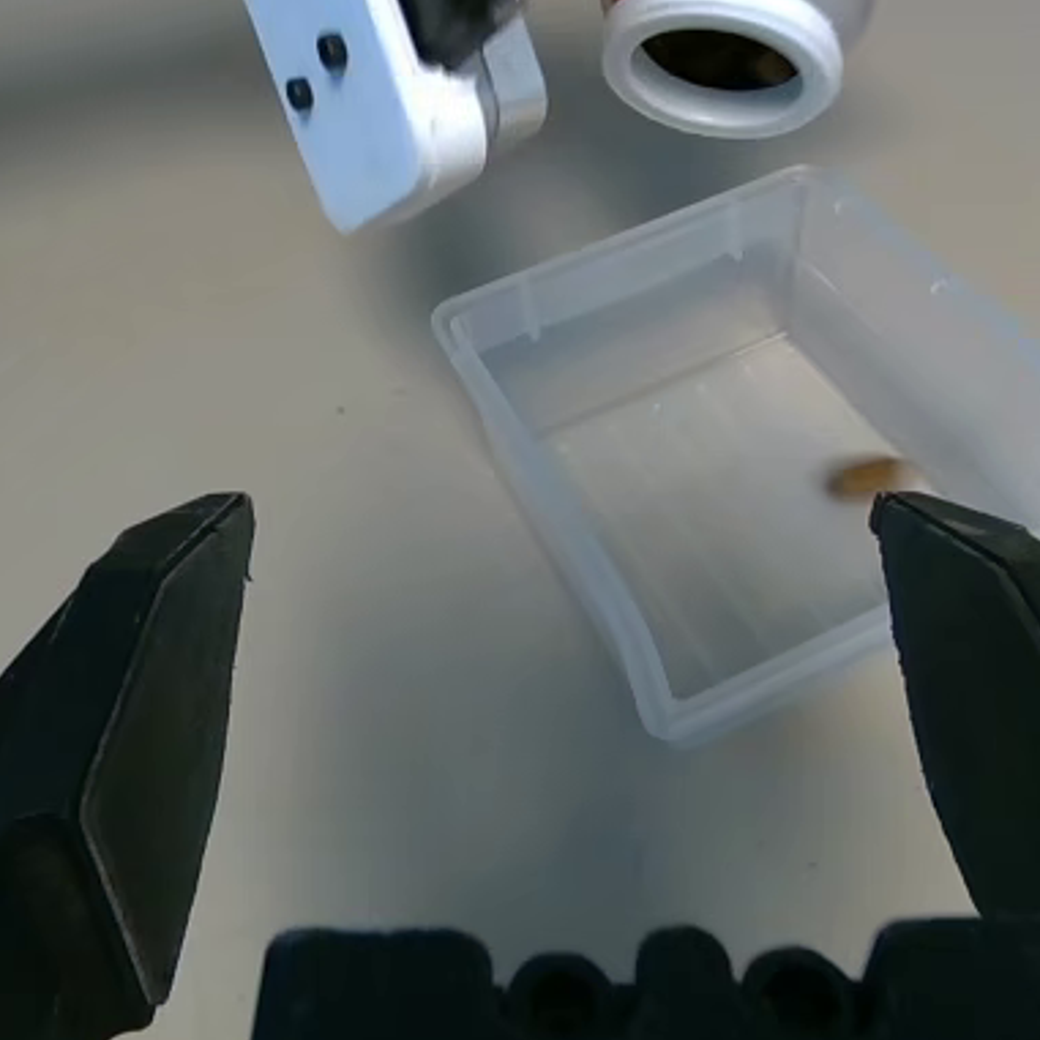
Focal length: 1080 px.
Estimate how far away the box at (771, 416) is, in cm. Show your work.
Actual size ≈ 12.4 cm
Opposite edges: (541, 540), (986, 302)
Size in the image = √((986 − 541)² + (540 − 302)²) = 505 px
Distance from the camera = focal length × actual size / size in the image = 1080 × 12.4 / 505 = 26.5 cm
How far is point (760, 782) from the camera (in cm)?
21.2
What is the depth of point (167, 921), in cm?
9.0
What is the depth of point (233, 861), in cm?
21.6
